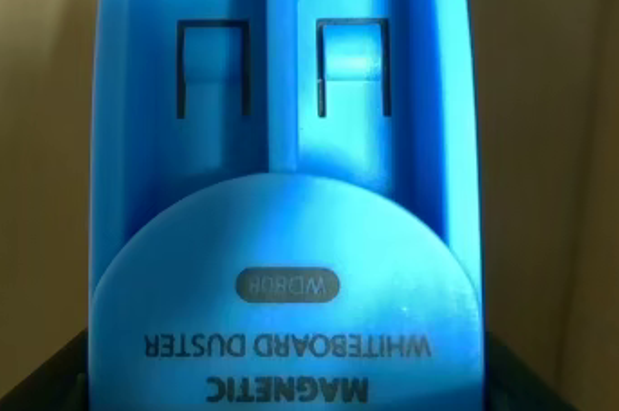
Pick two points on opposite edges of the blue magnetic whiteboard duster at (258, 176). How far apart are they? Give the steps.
Actual size: about 5.2 cm
Endpoints: (92, 176), (477, 176)
Size in the image = 477 - 92 = 385 px
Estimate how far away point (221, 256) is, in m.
0.072
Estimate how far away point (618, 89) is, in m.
0.148
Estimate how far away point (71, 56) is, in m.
0.148
